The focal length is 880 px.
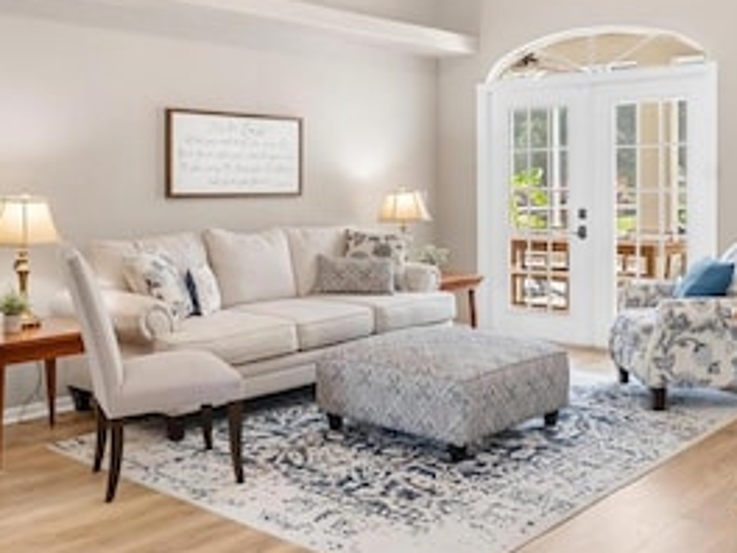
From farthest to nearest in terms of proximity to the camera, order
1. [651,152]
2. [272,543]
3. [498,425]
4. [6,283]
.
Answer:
[651,152] > [6,283] > [498,425] > [272,543]

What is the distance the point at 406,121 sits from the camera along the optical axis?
706 centimetres

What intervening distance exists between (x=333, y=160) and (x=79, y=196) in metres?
2.07

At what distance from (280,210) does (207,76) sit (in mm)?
1079

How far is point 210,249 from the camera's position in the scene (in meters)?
5.44

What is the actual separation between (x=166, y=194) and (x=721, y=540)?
371cm

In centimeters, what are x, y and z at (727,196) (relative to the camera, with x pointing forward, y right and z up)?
(579, 241, 54)

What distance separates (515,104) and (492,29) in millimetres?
633

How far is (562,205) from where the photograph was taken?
265 inches

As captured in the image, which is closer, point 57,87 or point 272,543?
point 272,543

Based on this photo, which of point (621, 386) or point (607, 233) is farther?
point (607, 233)

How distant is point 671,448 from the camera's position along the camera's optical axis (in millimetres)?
4173

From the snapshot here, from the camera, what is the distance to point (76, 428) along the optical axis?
4652 millimetres

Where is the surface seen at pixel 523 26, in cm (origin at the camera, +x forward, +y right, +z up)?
(665, 121, 195)

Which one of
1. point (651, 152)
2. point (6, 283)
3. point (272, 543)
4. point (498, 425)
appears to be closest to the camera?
point (272, 543)

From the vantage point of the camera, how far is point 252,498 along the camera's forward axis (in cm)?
360

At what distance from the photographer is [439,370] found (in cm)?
398

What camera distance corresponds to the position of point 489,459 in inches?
157

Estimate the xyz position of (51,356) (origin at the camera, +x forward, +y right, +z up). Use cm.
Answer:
(415, -146, -36)

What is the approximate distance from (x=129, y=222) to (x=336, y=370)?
5.93 feet

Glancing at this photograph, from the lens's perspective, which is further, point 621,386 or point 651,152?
point 651,152

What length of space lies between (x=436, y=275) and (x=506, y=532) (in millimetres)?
3003

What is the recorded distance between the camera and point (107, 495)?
3.59 meters
